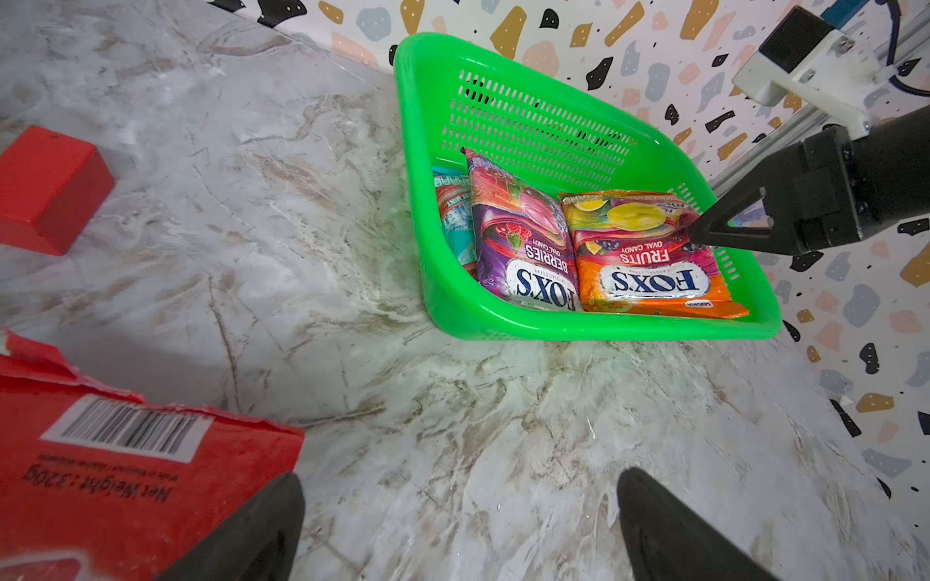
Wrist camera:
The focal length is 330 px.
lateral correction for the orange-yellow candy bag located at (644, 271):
right 6.4 in
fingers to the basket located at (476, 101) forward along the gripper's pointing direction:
11.5 in
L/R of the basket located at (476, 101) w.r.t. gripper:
right
